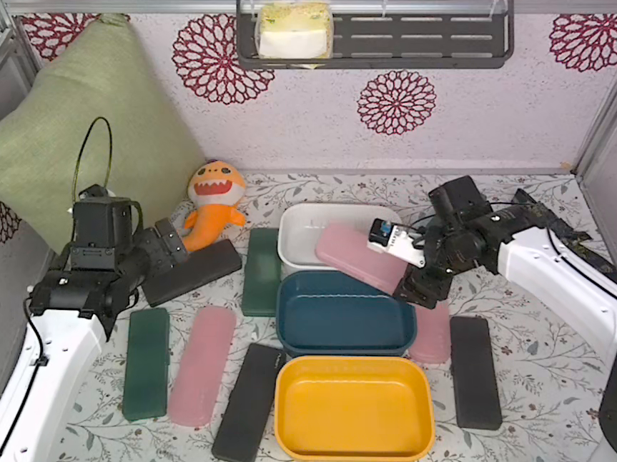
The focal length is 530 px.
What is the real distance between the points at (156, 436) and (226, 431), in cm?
11.8
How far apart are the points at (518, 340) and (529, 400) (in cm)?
11.2
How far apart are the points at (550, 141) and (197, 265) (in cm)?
84.8
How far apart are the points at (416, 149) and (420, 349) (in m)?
0.500
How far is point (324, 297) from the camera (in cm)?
102.0
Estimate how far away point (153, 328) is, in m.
0.975
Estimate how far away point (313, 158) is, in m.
1.264
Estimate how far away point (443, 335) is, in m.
0.959
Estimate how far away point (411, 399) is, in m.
0.896
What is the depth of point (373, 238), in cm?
78.9
